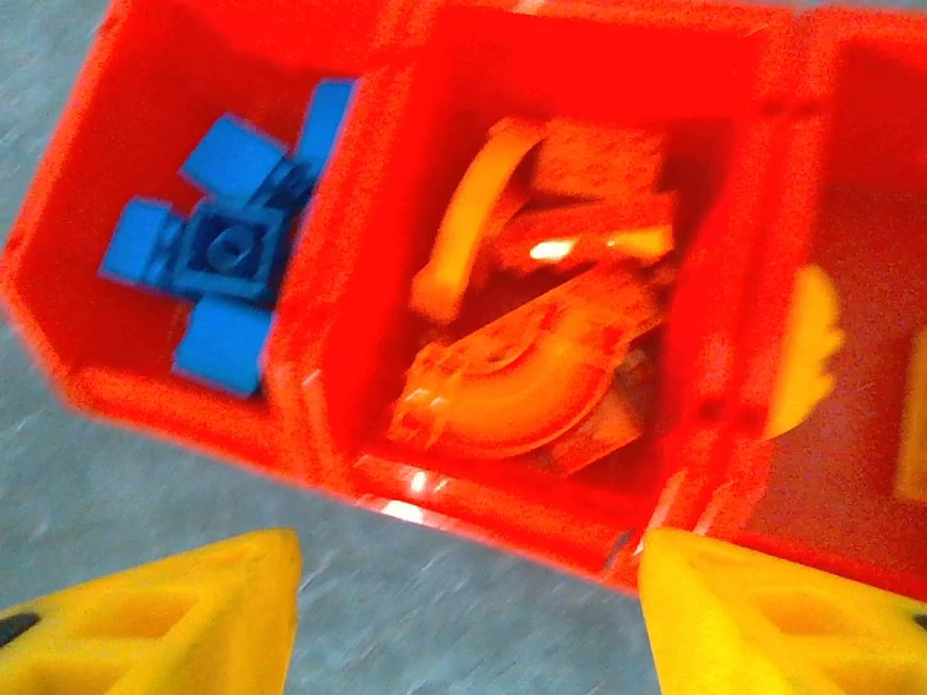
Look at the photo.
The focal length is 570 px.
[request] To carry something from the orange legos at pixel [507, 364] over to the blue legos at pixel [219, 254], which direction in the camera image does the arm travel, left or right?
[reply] left
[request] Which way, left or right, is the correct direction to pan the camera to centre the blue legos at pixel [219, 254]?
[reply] left
